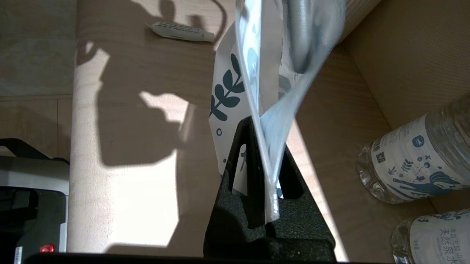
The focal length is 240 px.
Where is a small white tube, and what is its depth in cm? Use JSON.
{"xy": [169, 30], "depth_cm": 23.9}
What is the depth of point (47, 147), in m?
0.81
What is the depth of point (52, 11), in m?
1.07
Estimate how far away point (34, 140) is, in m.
0.81
